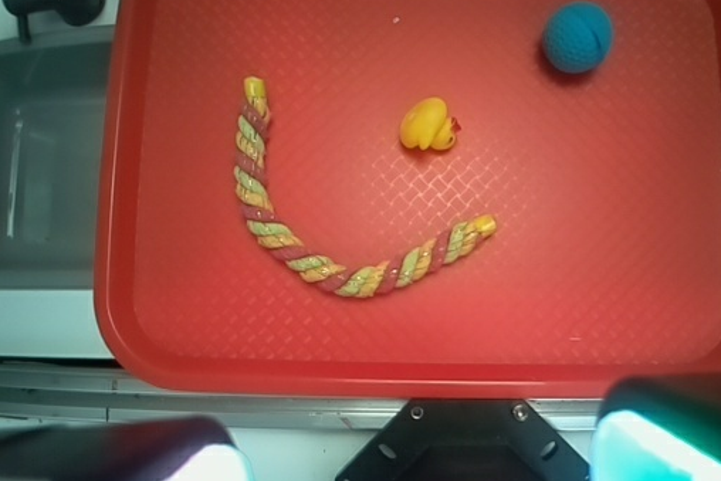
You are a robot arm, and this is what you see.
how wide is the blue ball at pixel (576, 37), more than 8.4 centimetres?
no
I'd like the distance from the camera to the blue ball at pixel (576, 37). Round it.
roughly 27 centimetres
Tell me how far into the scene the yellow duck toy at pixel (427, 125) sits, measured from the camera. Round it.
roughly 27 centimetres
